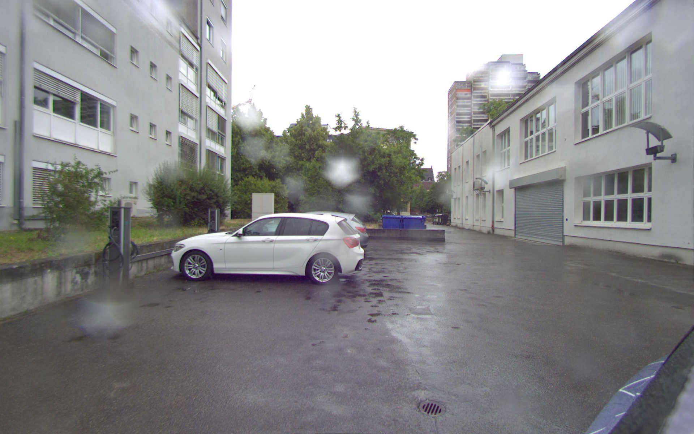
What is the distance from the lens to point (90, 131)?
47.2 feet

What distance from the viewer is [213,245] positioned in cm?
749

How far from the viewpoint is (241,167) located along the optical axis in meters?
39.6

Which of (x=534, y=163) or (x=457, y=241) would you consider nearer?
(x=457, y=241)

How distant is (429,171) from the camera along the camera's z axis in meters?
56.7

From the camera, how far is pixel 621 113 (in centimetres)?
1434

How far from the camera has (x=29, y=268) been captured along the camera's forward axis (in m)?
5.06

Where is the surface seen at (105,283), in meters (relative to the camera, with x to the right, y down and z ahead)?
(-4.30, 1.24, 6.52)

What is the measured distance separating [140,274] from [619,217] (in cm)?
1664

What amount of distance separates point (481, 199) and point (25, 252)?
31.2 m

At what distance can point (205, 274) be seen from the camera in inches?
295

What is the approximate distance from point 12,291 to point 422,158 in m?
56.1

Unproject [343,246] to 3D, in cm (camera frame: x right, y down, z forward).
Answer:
(2, 67, 746)

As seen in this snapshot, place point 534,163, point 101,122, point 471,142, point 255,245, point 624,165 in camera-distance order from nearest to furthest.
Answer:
point 255,245 < point 624,165 < point 101,122 < point 534,163 < point 471,142

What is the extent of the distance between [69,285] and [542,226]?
21.2 m

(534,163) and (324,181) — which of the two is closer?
(534,163)

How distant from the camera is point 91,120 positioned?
53.2 ft

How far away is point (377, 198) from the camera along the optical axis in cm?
2937

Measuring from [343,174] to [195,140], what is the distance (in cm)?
1052

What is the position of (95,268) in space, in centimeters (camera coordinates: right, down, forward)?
(-442, 95, 643)

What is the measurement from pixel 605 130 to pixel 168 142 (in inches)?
859

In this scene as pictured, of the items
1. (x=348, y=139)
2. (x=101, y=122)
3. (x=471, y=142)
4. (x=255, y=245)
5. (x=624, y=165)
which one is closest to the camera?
(x=255, y=245)
